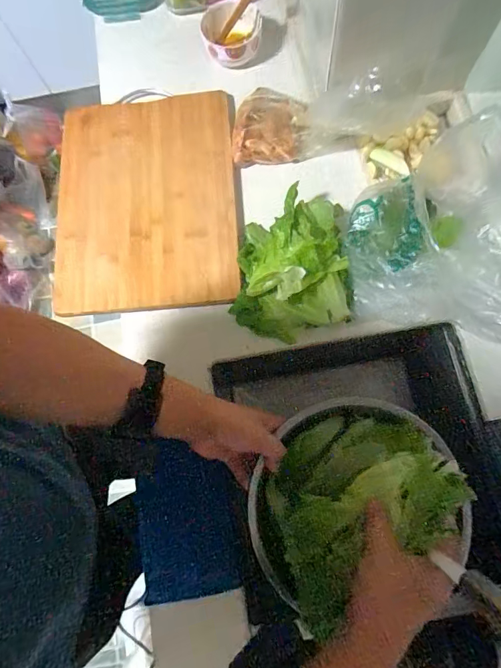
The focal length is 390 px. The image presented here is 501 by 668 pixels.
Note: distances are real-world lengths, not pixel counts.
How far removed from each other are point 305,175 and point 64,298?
446 mm

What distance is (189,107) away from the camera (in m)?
0.70

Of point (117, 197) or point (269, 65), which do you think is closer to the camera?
point (117, 197)

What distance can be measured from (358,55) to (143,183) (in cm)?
37.8

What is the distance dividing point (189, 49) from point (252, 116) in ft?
1.18

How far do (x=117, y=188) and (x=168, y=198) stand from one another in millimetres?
98

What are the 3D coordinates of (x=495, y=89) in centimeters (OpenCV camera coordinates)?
(35.1, -35.1, 56.3)

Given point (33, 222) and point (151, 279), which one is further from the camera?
point (33, 222)

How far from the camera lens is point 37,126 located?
1564 mm

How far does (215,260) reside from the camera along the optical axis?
61.4cm

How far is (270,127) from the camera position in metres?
0.63

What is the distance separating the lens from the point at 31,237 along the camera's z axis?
150.3 cm

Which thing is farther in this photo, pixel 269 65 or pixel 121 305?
pixel 269 65

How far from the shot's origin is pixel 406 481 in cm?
42.6

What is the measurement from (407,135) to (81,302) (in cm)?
58.4

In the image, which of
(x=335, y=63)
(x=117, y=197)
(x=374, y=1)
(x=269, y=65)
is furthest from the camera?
(x=269, y=65)

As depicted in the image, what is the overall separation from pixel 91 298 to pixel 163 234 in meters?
0.15

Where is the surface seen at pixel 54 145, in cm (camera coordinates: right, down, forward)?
(-80.5, -77.2, 161.2)

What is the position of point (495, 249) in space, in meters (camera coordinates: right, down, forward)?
(0.318, -0.109, 0.508)

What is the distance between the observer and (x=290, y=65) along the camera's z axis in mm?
741

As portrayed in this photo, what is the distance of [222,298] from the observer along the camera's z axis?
60.1 cm

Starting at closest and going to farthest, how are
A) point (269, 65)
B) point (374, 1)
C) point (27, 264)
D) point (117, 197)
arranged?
point (374, 1) → point (117, 197) → point (269, 65) → point (27, 264)

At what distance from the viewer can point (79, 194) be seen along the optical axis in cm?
66.6
